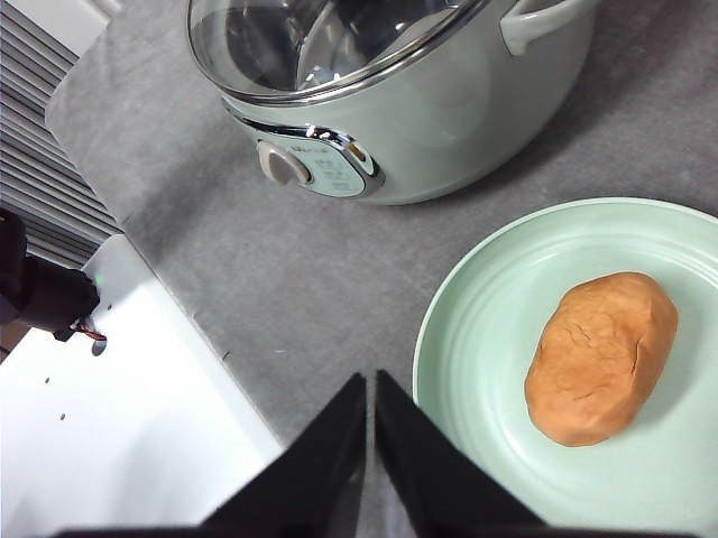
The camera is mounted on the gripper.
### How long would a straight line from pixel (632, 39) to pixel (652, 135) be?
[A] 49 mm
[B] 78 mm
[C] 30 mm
[B] 78 mm

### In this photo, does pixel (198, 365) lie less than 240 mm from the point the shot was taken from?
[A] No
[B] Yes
[A] No

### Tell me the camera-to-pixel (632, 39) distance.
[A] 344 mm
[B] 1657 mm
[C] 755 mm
[A] 344 mm

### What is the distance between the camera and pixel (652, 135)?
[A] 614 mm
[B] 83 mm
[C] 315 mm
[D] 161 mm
[C] 315 mm

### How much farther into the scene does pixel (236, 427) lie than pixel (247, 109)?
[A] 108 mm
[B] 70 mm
[B] 70 mm

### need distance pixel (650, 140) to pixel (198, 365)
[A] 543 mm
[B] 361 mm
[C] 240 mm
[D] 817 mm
[B] 361 mm

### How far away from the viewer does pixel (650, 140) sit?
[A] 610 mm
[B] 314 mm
[B] 314 mm

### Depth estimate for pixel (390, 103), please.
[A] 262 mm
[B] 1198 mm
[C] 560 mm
[A] 262 mm

